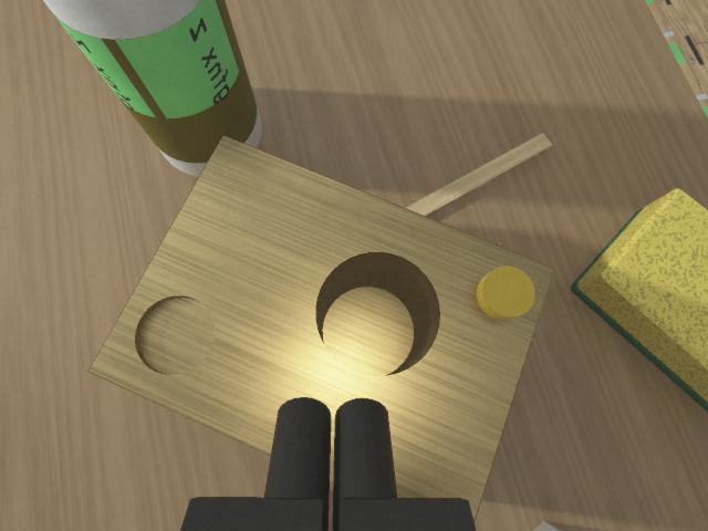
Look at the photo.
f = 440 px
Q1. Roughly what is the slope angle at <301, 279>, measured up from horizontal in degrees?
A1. 0°

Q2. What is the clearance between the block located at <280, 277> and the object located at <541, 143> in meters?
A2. 0.004 metres

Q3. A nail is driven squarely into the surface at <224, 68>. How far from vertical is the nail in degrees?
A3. 90°

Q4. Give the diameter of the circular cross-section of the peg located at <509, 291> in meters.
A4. 0.017 metres

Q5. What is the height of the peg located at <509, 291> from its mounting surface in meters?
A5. 0.007 metres

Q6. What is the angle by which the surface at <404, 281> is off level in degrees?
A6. 90°

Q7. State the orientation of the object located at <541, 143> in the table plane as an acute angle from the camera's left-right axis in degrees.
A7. 30°

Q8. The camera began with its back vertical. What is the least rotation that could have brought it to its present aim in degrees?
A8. 75°

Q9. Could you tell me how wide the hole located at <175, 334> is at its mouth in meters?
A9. 0.025 metres

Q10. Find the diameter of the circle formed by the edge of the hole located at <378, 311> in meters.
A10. 0.041 metres

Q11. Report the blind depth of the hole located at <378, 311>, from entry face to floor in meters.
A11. 0.055 metres

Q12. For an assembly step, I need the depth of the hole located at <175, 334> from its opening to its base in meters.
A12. 0.004 metres

